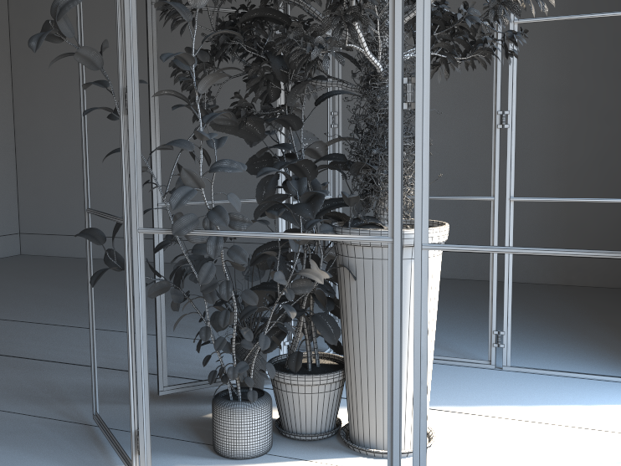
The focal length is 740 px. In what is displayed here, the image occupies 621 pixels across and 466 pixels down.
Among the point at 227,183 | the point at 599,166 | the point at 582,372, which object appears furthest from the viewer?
the point at 227,183

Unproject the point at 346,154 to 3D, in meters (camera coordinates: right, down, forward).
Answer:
(0.42, -0.93, 8.81)

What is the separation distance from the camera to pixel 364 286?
11.3ft

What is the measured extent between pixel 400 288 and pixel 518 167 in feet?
19.3

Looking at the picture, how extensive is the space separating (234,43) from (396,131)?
154cm

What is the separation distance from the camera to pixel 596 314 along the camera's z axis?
6606mm

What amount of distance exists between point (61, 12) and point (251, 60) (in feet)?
20.6

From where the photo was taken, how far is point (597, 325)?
617cm

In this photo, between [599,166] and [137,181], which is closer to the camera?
[137,181]

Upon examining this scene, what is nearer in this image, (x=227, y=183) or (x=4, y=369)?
(x=4, y=369)

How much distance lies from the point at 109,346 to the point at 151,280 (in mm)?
2947

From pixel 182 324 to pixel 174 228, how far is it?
3.54 metres

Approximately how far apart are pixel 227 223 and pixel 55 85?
8406 millimetres

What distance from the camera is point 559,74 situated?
784 cm

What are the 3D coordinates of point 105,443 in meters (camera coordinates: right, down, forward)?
(-1.03, 1.06, 3.71)

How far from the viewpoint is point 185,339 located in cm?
580

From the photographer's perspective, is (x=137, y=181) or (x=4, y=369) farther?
(x=4, y=369)

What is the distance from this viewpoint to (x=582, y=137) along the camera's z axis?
25.7 ft

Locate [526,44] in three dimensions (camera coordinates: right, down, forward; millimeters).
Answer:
(2298, -2001, 7927)

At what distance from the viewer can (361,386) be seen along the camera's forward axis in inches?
140

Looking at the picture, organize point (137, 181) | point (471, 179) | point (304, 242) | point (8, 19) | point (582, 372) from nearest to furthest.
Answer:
point (137, 181) < point (304, 242) < point (582, 372) < point (471, 179) < point (8, 19)

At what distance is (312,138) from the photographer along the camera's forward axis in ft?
14.0

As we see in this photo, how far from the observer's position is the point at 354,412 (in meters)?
3.62
